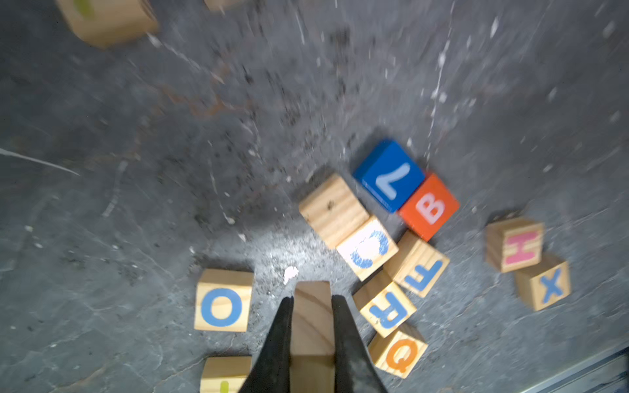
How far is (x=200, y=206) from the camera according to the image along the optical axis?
0.128 meters

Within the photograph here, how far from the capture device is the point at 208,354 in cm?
14.8

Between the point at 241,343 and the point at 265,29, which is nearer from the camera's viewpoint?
the point at 265,29

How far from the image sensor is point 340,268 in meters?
0.149

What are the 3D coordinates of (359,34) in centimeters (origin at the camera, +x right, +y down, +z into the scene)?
(2.5, -7.9, 12.1)

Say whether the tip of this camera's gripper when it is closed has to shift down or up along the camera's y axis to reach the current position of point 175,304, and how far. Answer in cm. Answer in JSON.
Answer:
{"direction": "down", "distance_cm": 1.8}

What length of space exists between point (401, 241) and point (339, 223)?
0.168 ft

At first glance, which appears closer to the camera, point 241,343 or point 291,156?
point 291,156

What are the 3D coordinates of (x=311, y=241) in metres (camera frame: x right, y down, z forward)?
(-0.001, 0.033, 0.142)

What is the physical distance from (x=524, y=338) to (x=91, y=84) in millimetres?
347

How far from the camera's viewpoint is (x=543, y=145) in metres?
0.154

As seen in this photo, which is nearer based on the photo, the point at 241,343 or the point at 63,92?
the point at 63,92

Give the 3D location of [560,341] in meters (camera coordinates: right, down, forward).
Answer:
(0.221, 0.130, 0.197)

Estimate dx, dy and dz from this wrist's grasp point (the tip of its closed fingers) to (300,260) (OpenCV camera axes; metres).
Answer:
(-0.009, -0.006, 0.048)

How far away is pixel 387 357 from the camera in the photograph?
0.501ft

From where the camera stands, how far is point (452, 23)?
12.7cm

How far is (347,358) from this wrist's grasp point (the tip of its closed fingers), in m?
0.039

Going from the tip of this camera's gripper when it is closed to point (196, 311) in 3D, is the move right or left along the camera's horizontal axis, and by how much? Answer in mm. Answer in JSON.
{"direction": "left", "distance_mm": 67}

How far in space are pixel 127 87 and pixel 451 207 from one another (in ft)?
0.622

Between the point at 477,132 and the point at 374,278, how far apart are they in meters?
0.113

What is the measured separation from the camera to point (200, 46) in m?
0.111

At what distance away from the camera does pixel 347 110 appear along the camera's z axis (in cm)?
12.9

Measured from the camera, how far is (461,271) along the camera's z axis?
16.5cm

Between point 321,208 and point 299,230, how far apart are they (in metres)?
0.025

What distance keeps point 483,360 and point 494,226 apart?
0.119 metres
